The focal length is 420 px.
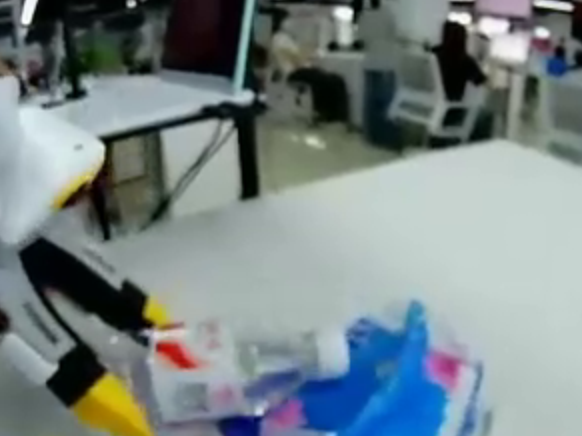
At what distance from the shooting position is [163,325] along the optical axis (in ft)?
0.851

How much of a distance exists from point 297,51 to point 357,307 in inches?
175.96

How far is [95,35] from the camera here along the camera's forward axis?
14.236ft

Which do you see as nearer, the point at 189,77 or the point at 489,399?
the point at 489,399

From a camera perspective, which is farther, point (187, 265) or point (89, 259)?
point (187, 265)

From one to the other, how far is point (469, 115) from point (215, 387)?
2917 mm

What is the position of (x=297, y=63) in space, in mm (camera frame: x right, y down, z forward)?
(86, -1694, 4410)

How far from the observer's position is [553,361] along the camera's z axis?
28.5cm

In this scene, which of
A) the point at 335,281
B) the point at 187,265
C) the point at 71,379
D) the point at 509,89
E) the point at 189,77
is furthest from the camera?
the point at 509,89

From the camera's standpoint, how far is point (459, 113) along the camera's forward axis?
273.5 centimetres

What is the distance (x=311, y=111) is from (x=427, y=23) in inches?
85.74

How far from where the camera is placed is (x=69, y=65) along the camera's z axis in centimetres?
118.2

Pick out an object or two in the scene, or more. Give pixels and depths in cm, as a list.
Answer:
- bottle (207, 369): 21.8 cm
- blue packs (379, 413): 20.0 cm

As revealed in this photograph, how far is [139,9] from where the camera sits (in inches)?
177.86

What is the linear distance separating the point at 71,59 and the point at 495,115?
2.659 metres

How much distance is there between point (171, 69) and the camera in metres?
0.705

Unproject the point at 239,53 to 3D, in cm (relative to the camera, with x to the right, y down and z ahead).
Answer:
(-6.0, -20.4, 49.0)

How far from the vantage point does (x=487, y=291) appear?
0.378 m
